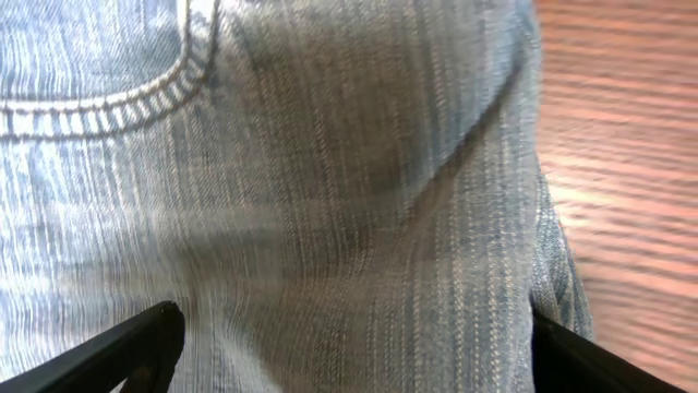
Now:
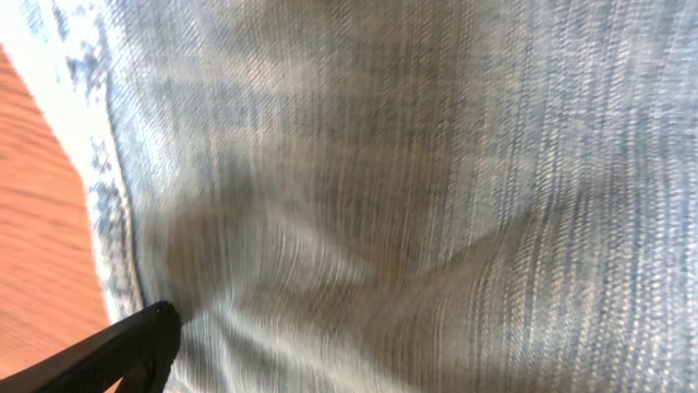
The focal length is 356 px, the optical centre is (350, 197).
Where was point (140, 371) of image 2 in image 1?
on the gripper
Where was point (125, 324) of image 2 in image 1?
on the gripper
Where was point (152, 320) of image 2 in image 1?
on the gripper
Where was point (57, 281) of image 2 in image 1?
out of view
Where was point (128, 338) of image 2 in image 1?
on the gripper
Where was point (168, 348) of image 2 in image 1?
on the gripper
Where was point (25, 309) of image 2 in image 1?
out of view
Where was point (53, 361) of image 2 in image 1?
on the gripper
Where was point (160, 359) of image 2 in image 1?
on the gripper
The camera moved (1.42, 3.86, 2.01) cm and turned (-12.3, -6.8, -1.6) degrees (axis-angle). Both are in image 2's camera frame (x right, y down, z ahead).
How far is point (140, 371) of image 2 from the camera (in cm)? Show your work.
Same point in image 1: it moves with the camera, so can't triangulate
Depth by eye ≈ 8.1 cm
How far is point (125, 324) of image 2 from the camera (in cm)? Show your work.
Same point in image 1: it moves with the camera, so can't triangulate
Depth by eye ≈ 7.7 cm
